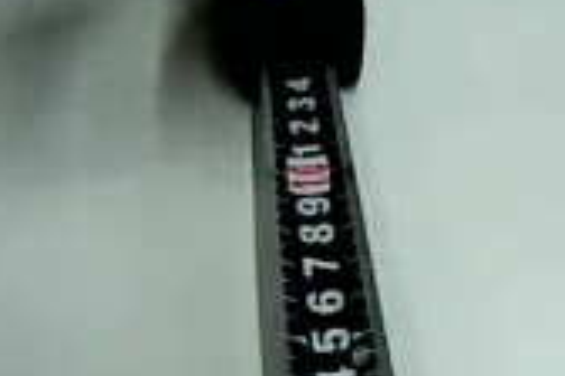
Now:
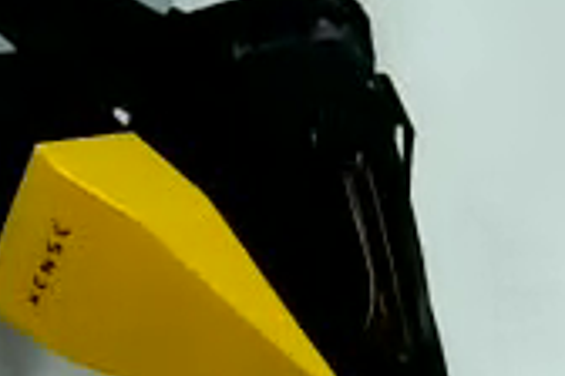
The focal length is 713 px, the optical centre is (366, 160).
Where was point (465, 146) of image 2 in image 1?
out of view
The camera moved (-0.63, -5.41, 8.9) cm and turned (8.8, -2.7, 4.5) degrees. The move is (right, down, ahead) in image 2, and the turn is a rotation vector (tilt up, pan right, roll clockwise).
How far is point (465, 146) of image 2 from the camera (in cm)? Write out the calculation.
Match in image 1: out of view, so can't triangulate
Estimated depth: about 24.1 cm
